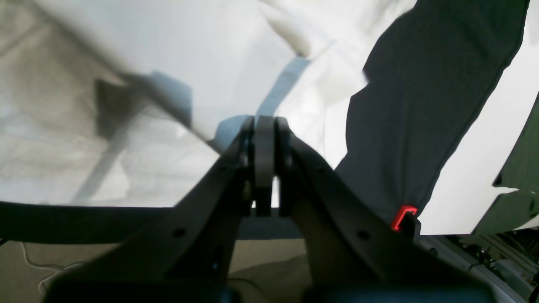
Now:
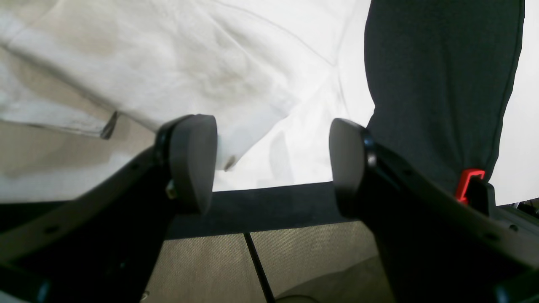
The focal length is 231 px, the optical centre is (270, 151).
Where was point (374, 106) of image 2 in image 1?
[346, 151]
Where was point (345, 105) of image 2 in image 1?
[323, 146]
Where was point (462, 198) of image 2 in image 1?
[396, 227]
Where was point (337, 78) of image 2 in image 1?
[322, 125]
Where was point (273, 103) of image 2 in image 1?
hidden
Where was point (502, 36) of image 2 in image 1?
[454, 109]
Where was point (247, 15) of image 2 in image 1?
[261, 67]
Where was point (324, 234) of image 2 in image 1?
hidden
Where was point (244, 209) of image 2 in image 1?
hidden
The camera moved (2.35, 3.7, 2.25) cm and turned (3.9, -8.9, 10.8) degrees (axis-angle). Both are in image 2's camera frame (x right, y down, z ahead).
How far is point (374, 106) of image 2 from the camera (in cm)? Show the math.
Match in image 1: (346, 151)
Lens distortion: small
With the camera's turn undone = (346, 151) rotated by (-3.9, 8.9, -10.8) degrees = (388, 148)
Parallax in y = 148 - 106 = 42 px
Pixels from centre = 148 - 151 = -3 px
Depth = (focal length × move down - pixels from centre × move ahead) / parallax = (231 × 3.7 - (-3) × 2.25) / 42 = (854.7 - (-6.75)) / 42 = 861.45 / 42 = 20.5 cm
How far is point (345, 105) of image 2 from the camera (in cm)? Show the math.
Match in image 1: (323, 146)
Lens distortion: small
With the camera's turn undone = (323, 146) rotated by (-3.9, 8.9, -10.8) degrees = (362, 148)
Parallax in y = 148 - 105 = 43 px
Pixels from centre = 148 - 151 = -3 px
Depth = (focal length × move down - pixels from centre × move ahead) / parallax = (231 × 3.7 - (-3) × 2.25) / 43 = (854.7 - (-6.75)) / 43 = 861.45 / 43 = 20.0 cm
